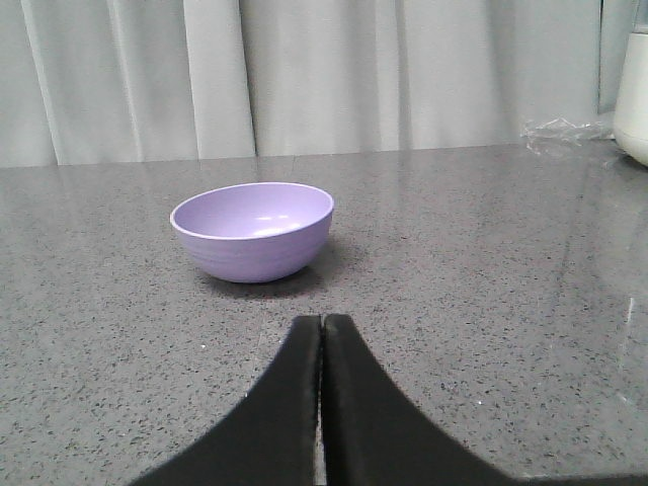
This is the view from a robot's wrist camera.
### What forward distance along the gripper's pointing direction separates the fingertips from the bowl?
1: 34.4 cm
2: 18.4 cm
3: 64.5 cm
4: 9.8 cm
1

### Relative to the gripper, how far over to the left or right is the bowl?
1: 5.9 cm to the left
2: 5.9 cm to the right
1

